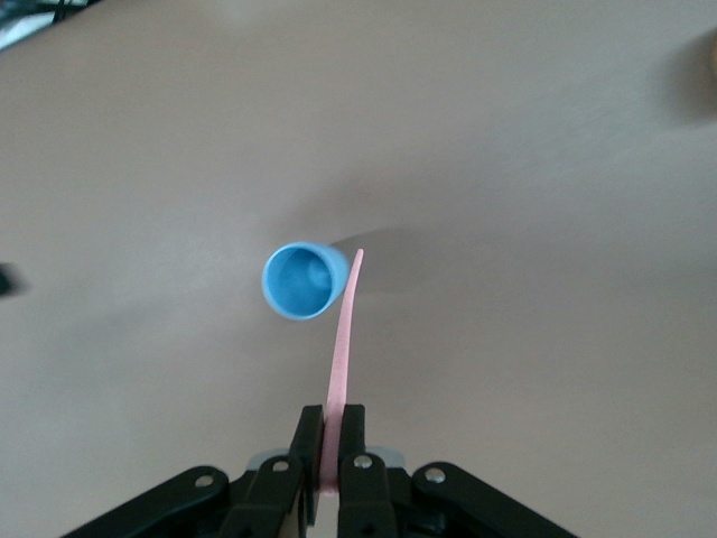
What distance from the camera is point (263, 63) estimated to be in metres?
0.524

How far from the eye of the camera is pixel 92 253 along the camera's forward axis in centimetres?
61.3

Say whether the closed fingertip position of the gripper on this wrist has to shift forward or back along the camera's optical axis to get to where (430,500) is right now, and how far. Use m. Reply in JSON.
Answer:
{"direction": "back", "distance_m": 0.061}

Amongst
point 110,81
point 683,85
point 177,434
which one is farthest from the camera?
point 177,434

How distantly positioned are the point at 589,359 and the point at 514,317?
94 mm

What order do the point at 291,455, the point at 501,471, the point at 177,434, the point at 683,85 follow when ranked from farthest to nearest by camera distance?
1. the point at 177,434
2. the point at 501,471
3. the point at 683,85
4. the point at 291,455

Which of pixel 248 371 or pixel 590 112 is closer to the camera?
pixel 590 112

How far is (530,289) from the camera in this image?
0.490 m

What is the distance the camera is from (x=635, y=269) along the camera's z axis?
463mm

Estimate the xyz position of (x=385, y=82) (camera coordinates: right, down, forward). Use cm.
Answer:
(2.8, -21.6, 49.6)

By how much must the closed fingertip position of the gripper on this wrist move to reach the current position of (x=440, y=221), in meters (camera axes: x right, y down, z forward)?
(0.103, -0.117, 0.338)

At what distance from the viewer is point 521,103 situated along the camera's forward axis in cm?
46.8

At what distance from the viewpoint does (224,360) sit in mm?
587

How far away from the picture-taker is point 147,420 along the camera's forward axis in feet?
2.059

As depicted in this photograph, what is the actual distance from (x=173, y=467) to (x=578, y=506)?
54.5 cm

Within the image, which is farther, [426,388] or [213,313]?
[213,313]

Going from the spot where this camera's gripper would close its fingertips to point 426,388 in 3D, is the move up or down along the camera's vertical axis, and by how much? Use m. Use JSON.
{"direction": "down", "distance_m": 0.084}

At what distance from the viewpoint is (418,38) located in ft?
1.582

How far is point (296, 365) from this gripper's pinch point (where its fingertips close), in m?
0.412

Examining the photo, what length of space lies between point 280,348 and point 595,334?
1.238 ft

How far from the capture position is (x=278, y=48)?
1.699ft

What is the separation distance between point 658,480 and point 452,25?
0.558 meters

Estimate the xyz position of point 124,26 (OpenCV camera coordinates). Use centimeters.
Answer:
(-30.7, -31.7, 55.7)

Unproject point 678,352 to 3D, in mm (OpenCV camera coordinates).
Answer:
(343, 88, 464)

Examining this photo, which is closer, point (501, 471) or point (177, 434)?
point (501, 471)

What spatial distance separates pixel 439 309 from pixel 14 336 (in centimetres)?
64.9

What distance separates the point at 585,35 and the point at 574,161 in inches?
5.07
